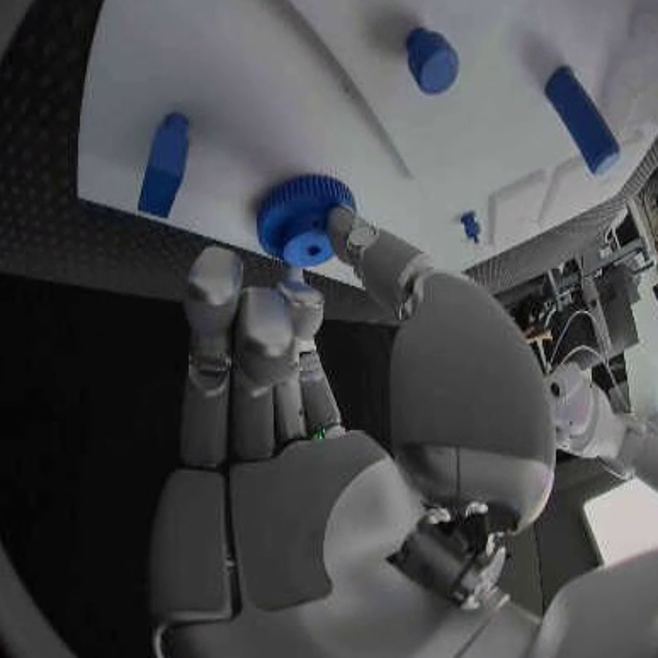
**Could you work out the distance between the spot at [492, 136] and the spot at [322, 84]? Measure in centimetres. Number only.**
8.9

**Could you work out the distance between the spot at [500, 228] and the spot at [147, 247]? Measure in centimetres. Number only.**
30.4

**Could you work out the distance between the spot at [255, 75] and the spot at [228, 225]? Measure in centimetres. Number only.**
8.2

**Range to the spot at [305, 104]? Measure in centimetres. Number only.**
7.1

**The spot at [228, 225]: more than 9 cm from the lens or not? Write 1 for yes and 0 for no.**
1

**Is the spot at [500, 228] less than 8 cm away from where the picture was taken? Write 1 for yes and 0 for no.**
0

